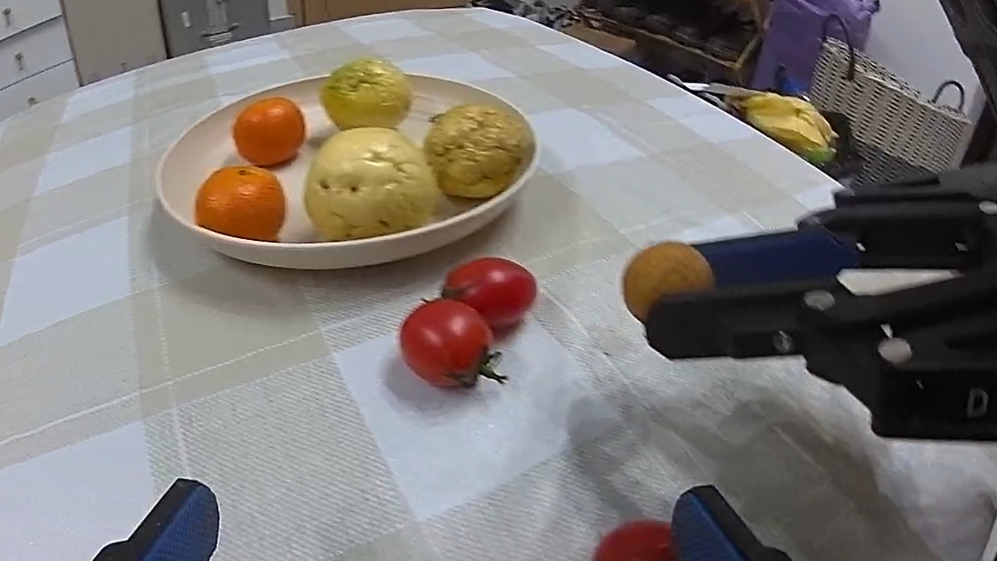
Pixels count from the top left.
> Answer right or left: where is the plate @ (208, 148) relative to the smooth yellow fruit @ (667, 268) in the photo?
left
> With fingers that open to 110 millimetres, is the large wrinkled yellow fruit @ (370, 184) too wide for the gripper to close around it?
no
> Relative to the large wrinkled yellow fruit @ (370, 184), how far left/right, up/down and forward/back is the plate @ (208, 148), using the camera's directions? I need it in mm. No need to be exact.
116 millimetres to the left, 53 millimetres up and 89 millimetres forward
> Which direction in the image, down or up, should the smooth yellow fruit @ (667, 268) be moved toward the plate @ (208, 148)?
up
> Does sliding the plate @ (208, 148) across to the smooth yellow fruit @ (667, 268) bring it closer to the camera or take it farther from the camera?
closer
